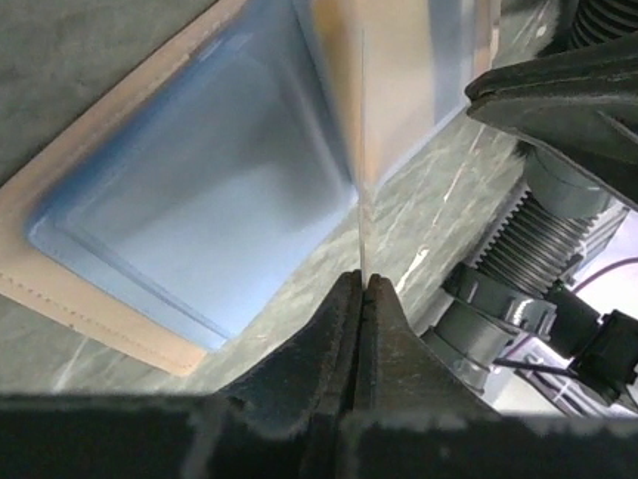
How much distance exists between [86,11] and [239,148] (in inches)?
1.91

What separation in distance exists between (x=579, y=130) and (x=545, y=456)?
0.580 feet

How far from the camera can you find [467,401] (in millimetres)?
76

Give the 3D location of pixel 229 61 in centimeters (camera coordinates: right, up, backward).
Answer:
(-1.8, 3.7, -13.2)

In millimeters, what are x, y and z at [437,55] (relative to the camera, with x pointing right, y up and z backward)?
(36, 55, -187)

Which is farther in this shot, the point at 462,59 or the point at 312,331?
the point at 462,59

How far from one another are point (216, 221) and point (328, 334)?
68 millimetres

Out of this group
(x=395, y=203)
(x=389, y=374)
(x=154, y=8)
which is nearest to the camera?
(x=389, y=374)

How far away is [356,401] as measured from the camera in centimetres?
8.0

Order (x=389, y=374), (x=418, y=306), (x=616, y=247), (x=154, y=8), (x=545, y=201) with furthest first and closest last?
(x=616, y=247), (x=418, y=306), (x=545, y=201), (x=154, y=8), (x=389, y=374)

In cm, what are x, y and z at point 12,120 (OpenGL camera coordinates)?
(-5.3, 2.1, -11.8)

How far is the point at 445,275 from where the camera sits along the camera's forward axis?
1.235ft

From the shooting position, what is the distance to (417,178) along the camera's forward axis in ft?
0.848

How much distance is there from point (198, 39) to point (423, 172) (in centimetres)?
14.5

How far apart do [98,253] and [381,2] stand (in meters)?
0.088

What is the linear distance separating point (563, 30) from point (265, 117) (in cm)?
18.2

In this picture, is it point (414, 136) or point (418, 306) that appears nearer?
point (414, 136)

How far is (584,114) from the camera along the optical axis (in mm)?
179

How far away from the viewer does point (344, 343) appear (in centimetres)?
10.1

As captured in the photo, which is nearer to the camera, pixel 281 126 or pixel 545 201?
pixel 281 126

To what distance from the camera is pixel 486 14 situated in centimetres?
19.2

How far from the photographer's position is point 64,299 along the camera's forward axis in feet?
0.482

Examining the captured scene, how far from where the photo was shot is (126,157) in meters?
0.128
